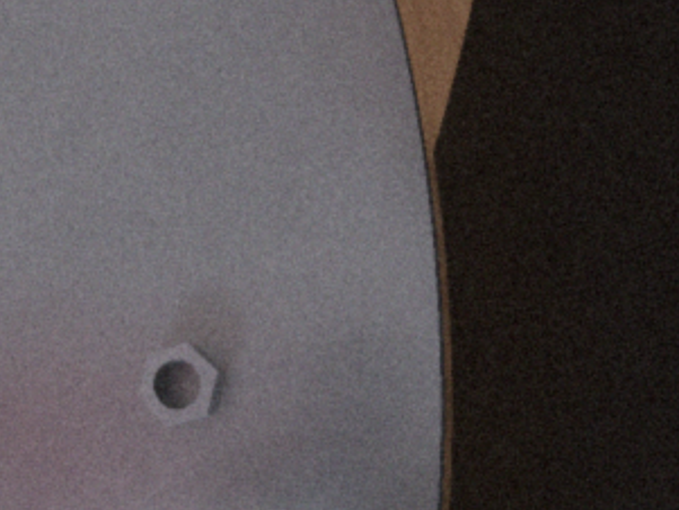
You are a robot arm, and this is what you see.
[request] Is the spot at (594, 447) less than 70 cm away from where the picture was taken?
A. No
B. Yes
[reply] B
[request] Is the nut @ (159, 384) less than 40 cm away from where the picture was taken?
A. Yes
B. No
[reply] A
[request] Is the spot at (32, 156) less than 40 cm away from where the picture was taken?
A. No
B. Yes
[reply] B
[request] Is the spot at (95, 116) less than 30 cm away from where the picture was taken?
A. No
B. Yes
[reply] B
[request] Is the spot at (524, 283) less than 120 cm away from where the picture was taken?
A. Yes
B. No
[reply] A
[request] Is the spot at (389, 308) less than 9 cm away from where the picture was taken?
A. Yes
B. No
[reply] B
